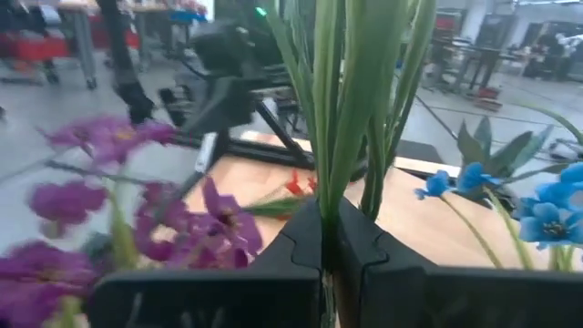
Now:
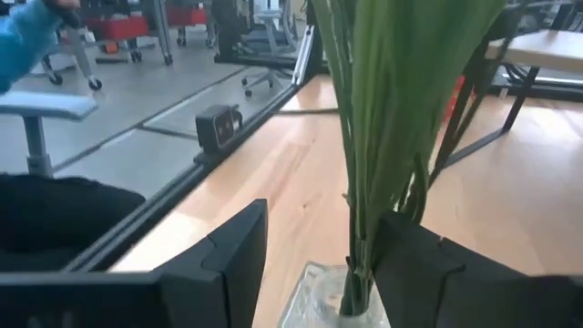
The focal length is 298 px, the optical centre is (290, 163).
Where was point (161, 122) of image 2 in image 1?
[73, 159]
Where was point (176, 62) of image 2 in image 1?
[101, 86]
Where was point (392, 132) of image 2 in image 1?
moved
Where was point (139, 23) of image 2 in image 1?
[58, 44]
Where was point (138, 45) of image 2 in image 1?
[55, 65]
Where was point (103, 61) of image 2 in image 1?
[11, 82]
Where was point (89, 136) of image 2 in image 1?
out of view
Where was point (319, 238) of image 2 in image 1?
out of view
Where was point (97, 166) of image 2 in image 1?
out of view
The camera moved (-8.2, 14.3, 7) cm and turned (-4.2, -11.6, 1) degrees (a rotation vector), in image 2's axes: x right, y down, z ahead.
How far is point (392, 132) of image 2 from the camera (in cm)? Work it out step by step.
Match in image 1: it moved, so can't triangulate
Depth by eye ≈ 7.9 cm
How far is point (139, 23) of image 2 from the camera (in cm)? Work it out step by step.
Match in image 1: (58, 44)
Lens distortion: small
With the camera's turn undone = (58, 44) rotated by (4.2, 11.6, -1) degrees = (136, 38)
Parallax in y = 38 - 23 = 15 px
Pixels from centre = 38 - 163 = -125 px
Depth = (focal length × move down - pixels from centre × move ahead) / parallax = (298 × 14.3 - (-125) × 7) / 15 = (4261.4 - (-875)) / 15 = 5136.4 / 15 = 342.4 cm
